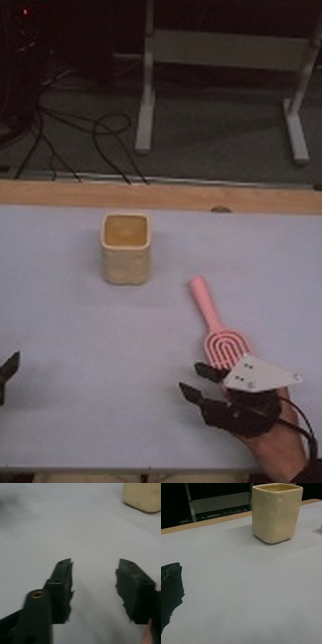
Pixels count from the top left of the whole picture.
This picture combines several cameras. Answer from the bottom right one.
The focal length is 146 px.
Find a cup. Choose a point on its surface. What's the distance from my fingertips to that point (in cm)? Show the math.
Where the fingertips would meet: pixel (252, 573), depth ≈ 11.4 cm
Cup: pixel (276, 512), depth ≈ 28.1 cm
Ahead = object depth - fingertip depth = 28.1 - 11.4 = 16.7 cm
Right of the fingertips ≈ 6.1 cm
Down from the fingertips ≈ -10.6 cm
Total distance = √(ahead² + right² + down²) = √(16.7² + 6.1² + (-10.6)²) = 20.7 cm
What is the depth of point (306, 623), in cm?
17.9
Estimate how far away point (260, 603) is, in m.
0.20
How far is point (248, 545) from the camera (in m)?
0.33
